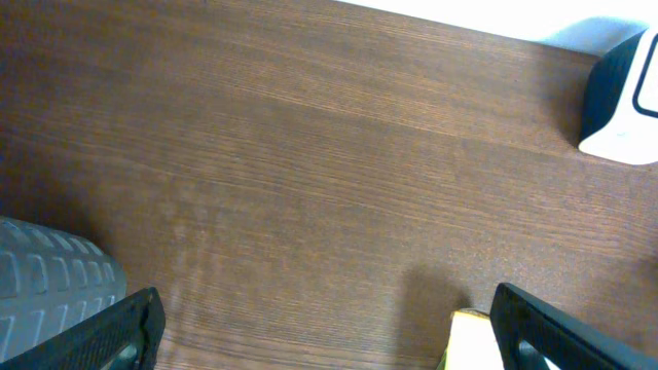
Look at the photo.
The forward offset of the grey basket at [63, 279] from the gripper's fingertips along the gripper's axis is 10.4 centimeters.
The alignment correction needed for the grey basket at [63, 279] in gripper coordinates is 18.2 centimeters left and 8.5 centimeters down.
